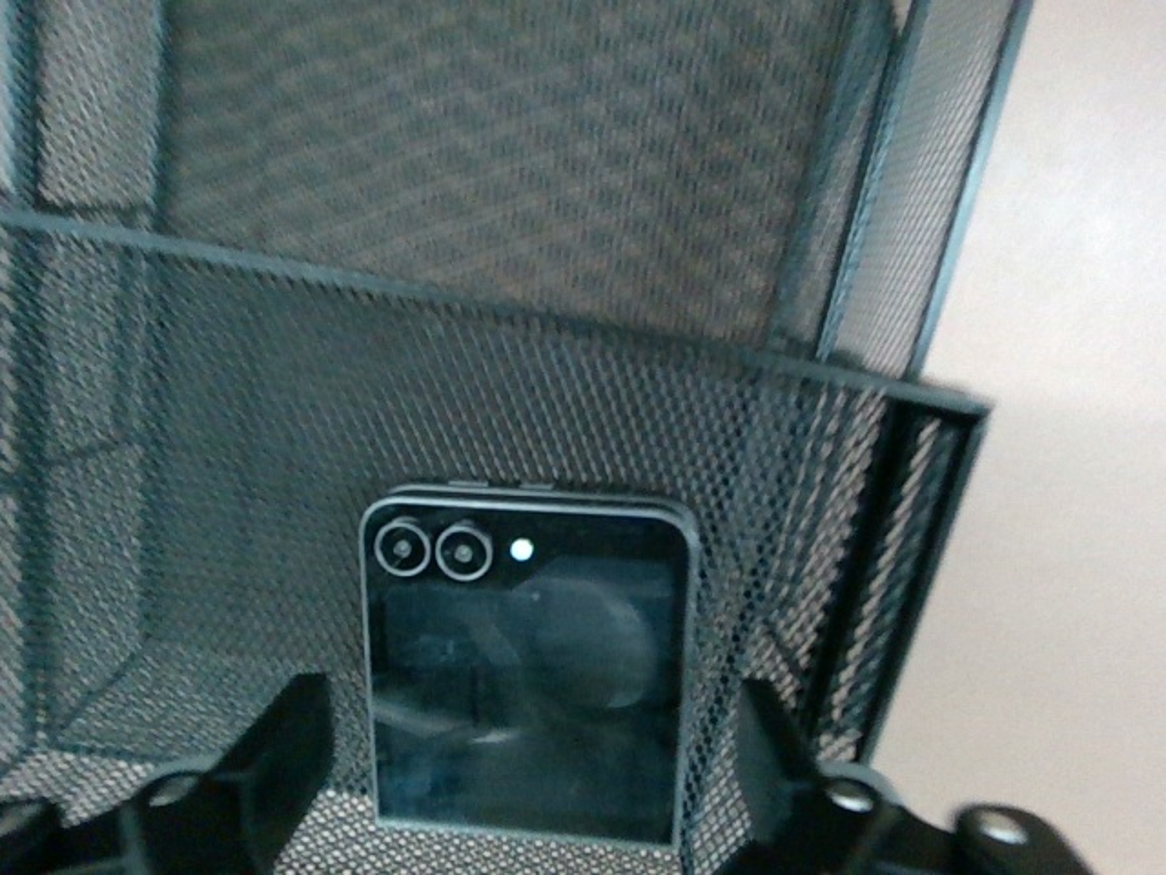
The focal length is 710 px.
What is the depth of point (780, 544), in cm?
21.1
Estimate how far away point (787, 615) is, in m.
0.196
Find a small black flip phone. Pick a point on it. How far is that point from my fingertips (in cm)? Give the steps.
Where the fingertips would meet: at (541, 697), depth ~ 16.4 cm
Small black flip phone: at (529, 664), depth ~ 16.0 cm
Forward = object depth - fingertip depth = 16.0 - 16.4 = -0.4 cm
Right of the fingertips ~ -0.2 cm
Down from the fingertips ~ -0.9 cm
Distance = sqrt(forward**2 + right**2 + down**2) = sqrt((-0.4)**2 + (-0.2)**2 + (-0.9)**2) = 1.0 cm
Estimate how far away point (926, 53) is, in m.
0.192
